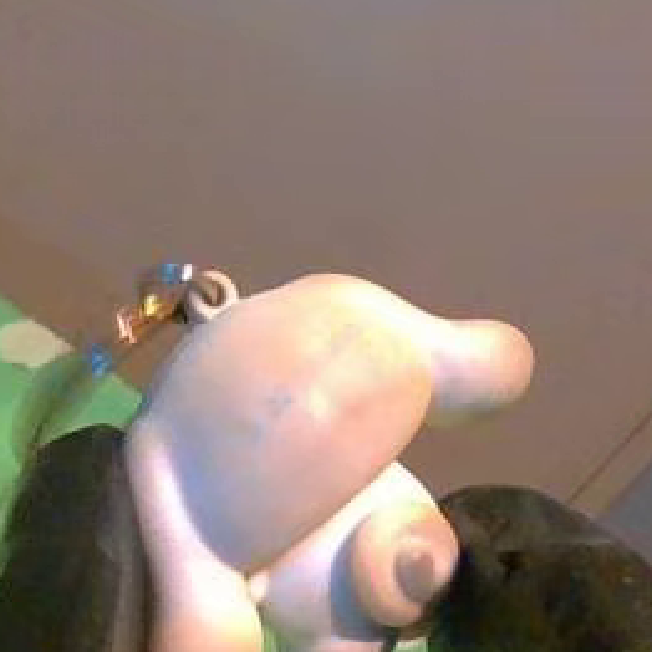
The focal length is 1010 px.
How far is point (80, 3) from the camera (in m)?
0.830
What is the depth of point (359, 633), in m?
0.091
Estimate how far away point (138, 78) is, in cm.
84.1
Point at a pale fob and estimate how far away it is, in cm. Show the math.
Pixel: (279, 508)
Edges: (129, 436), (455, 565)
Size in the image = sqrt((455 - 129)**2 + (565 - 436)**2) = 351 px
Physical size ~ 3.1 cm
Distance = focal length * physical size / size in the image = 1010 * 3.1 / 351 = 8.9 cm
